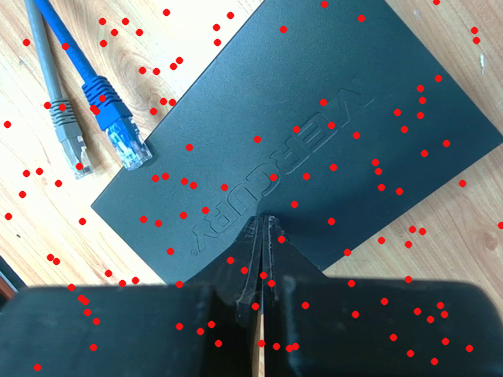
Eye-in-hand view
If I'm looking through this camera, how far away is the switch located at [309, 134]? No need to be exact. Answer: 135 millimetres from the camera.
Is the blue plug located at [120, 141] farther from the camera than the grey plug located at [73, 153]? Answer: Nope.
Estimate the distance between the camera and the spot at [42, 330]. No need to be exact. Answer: Close to 32 millimetres.
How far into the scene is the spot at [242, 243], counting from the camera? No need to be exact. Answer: Maybe 112 millimetres.
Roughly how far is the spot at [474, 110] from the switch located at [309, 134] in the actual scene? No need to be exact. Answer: Around 59 millimetres.
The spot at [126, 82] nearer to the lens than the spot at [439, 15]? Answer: Nope.
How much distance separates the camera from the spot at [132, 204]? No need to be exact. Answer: Close to 167 millimetres.
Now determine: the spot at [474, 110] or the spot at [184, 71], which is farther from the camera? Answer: Looks like the spot at [184, 71].
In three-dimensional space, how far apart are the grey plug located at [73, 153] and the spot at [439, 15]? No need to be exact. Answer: About 187 millimetres, straight-line.
